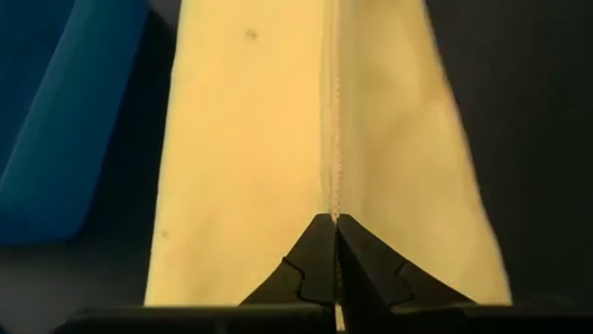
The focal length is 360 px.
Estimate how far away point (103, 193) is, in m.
0.271
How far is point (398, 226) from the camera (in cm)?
18.9
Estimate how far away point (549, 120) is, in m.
0.200
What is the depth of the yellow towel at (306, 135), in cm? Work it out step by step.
Real size ≈ 19.5 cm
Edges: (165, 135), (463, 135)
Apparent size = 463 − 165 = 298 px
Distance = focal length × real size ÷ apparent size = 360 × 19.5 ÷ 298 = 23.6 cm
